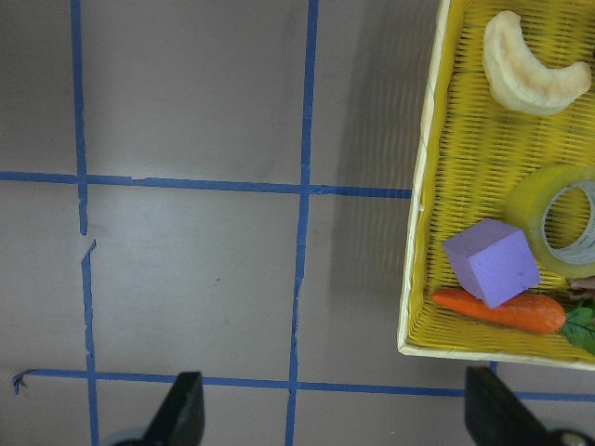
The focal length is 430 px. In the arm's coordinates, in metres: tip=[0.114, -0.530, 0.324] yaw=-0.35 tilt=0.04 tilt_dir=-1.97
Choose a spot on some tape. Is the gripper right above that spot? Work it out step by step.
Tape: at (535, 194)
Where the gripper would land: (312, 234)
Offset right in the picture ≈ 0.223 m
Offset up in the picture ≈ 0.043 m
Picture right, in the arm's axes = (cos(yaw), sin(yaw)) = (cos(-0.35), sin(-0.35)) = (0.939, -0.343)
Picture up, in the arm's axes = (-sin(yaw), cos(yaw)) = (0.343, 0.939)
Move = offset right × picture right + offset up × picture up = 0.223 × (0.939, -0.343) + 0.043 × (0.343, 0.939) = (0.224, -0.036) m
New position = tip + move = (0.114, -0.530) + (0.224, -0.036) = (0.338, -0.566) m
Distance to move = √(0.224² + (-0.036)²) = 0.227 m
Lined up (within 0.02 m)? 0.227 ≥ 0.02, so no
